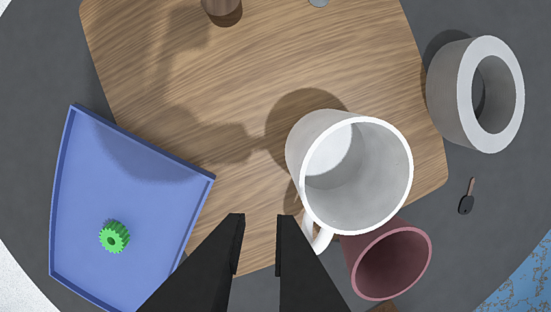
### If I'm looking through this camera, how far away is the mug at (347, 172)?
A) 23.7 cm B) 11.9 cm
A

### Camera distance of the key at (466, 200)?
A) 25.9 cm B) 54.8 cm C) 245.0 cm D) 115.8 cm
A

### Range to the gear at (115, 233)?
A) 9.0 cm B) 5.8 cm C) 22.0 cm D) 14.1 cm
C

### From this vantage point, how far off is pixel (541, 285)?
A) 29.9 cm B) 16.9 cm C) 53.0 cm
A

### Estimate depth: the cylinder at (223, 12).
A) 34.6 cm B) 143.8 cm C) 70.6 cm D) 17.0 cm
D

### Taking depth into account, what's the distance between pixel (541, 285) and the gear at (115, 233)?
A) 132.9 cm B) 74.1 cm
B

